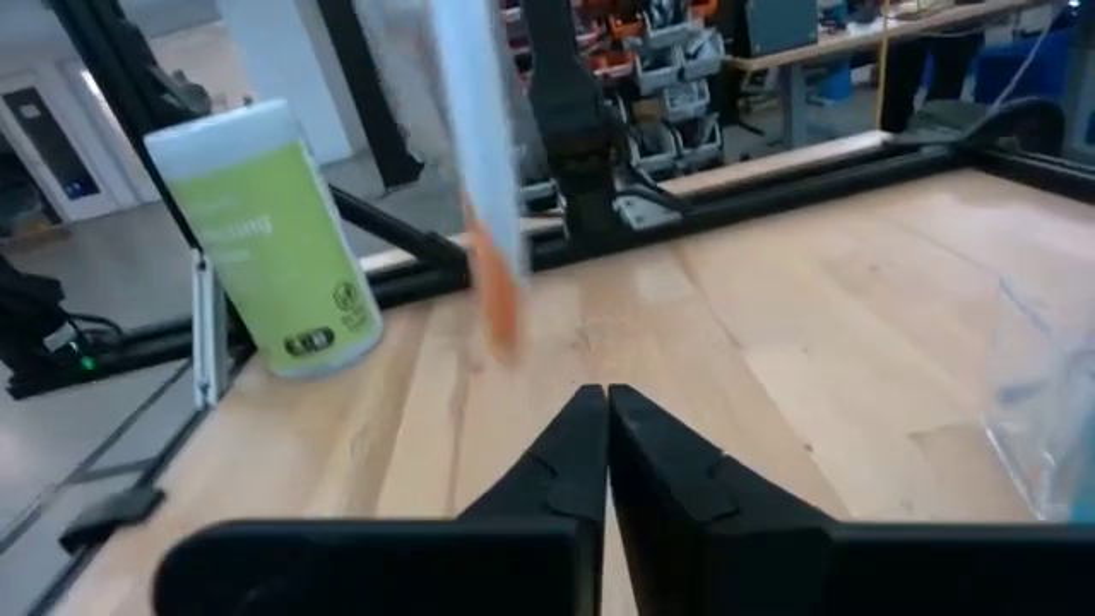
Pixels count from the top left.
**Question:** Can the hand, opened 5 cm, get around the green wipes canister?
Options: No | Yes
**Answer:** No

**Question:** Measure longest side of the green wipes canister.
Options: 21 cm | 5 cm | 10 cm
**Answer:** 21 cm

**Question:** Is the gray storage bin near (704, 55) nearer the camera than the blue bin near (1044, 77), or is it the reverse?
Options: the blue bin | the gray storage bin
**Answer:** the gray storage bin

